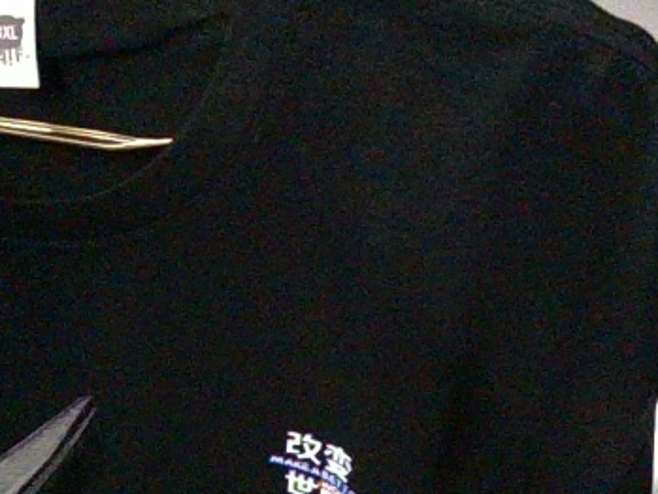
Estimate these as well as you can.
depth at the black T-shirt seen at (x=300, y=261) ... 25cm
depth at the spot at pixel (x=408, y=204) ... 25cm
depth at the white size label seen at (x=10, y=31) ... 25cm
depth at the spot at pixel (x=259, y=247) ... 25cm
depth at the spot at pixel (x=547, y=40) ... 24cm
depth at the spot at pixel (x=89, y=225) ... 25cm
